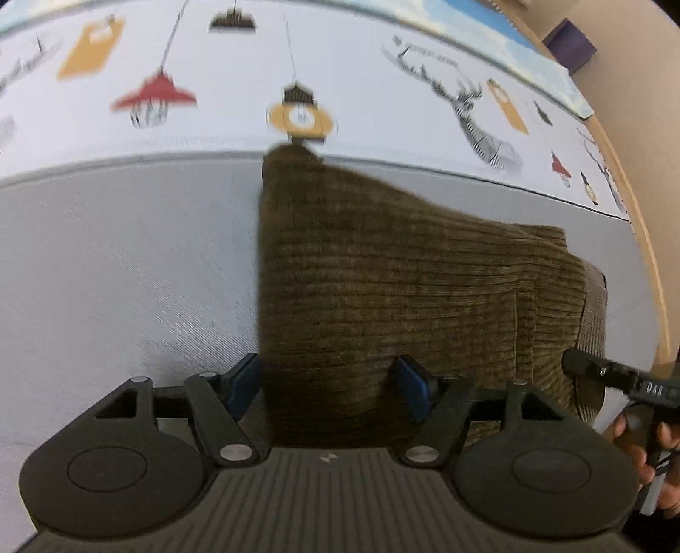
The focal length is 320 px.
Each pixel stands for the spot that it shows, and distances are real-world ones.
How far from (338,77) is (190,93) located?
15.7 centimetres

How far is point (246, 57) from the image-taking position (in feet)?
0.824

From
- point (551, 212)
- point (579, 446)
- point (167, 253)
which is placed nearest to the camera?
point (579, 446)

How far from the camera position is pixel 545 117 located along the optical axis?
493mm

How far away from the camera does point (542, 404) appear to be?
0.073 metres

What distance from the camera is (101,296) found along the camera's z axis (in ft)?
0.517

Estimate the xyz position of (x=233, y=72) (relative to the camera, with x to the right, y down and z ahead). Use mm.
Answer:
(-93, -200, 240)

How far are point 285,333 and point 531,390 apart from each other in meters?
0.114

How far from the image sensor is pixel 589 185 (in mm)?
487

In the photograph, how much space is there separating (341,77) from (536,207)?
0.976 feet

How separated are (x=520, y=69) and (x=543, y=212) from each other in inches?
19.07

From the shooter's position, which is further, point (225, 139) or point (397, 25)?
point (397, 25)

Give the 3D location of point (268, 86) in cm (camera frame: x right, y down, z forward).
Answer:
(-5.8, -18.3, 24.9)

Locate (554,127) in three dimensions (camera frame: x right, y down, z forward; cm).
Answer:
(49.2, -34.3, 50.0)

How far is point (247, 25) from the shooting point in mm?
267

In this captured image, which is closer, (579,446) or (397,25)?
(579,446)

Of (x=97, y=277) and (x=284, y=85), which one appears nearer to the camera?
(x=97, y=277)

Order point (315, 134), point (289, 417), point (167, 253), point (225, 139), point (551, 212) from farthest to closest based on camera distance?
point (551, 212) > point (315, 134) > point (225, 139) > point (167, 253) > point (289, 417)

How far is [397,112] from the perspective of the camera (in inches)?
11.77

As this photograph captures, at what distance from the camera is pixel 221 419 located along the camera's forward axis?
0.237ft

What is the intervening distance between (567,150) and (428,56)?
37.9 centimetres

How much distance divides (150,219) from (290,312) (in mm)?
117

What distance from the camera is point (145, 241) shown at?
177 millimetres
